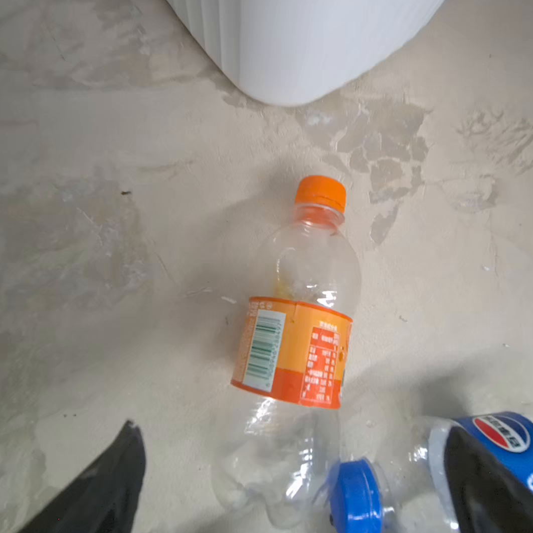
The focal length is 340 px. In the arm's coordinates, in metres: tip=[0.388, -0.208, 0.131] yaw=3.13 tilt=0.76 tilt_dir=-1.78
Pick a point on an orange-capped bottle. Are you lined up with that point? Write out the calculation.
Orange-capped bottle: pixel (278, 438)
Spot straight below the gripper: (266, 409)
Offset right in the image ≈ 0.005 m
Offset up in the image ≈ -0.012 m
Image right, in the arm's axes = (cos(yaw), sin(yaw)) = (cos(3.13), sin(3.13)) = (-1.000, 0.012)
Image up, in the arm's axes = (-sin(yaw), cos(yaw)) = (-0.012, -1.000)
Move = offset right * image right + offset up * image up = 0.005 * (-1.000, 0.012) + (-0.012) * (-0.012, -1.000) = (-0.005, 0.012) m
Goal = tip + move = (0.388, -0.208) + (-0.005, 0.012) = (0.383, -0.196) m
Length of the move = sqrt((-0.005)^2 + 0.012^2) = 0.013 m
Lined up (within 0.02 m)? 0.013 < 0.02, so yes
